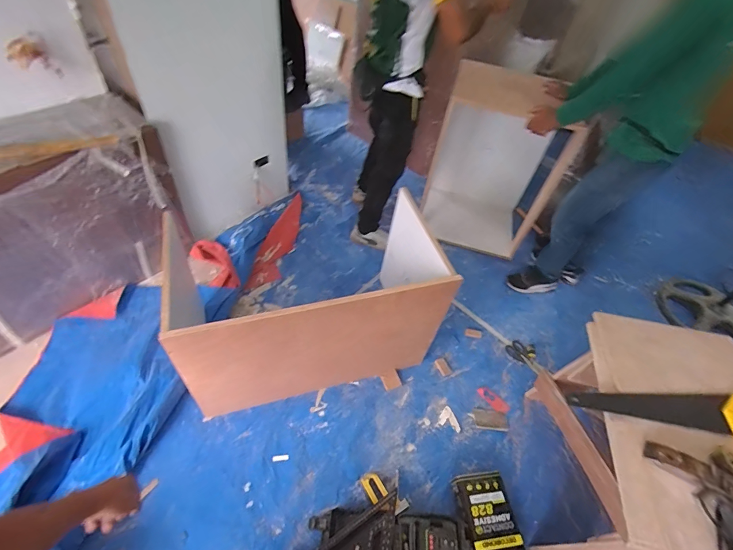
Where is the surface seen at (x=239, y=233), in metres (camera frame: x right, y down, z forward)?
(-0.619, -0.203, 1.814)

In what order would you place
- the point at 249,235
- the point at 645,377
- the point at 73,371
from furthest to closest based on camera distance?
the point at 249,235 → the point at 73,371 → the point at 645,377

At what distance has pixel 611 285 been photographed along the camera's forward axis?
2015mm

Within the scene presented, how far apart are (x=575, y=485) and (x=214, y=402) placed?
1340mm

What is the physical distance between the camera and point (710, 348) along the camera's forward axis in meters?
1.10

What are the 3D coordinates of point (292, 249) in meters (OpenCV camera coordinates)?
(-0.378, -0.131, 1.909)

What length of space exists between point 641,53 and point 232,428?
194.0 centimetres

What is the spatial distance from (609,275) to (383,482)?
1.66 meters

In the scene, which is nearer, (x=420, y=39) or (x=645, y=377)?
(x=645, y=377)

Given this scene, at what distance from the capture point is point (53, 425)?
50.28 inches

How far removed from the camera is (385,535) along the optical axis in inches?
44.61

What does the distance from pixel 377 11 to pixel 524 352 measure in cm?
150.5

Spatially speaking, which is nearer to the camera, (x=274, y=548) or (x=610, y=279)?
(x=274, y=548)

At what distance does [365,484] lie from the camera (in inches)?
49.97

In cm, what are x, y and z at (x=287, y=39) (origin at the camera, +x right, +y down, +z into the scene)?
(-38.5, -115.5, 183.1)

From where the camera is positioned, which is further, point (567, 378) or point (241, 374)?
point (567, 378)

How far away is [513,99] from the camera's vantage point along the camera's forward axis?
1755mm

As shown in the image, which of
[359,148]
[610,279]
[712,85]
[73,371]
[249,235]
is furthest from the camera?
[359,148]

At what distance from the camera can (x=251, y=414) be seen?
139.4 centimetres

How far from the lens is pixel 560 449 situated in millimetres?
1433

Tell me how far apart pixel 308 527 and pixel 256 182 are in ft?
4.98

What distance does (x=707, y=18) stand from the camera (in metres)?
1.13

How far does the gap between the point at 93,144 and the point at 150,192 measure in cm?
23.9
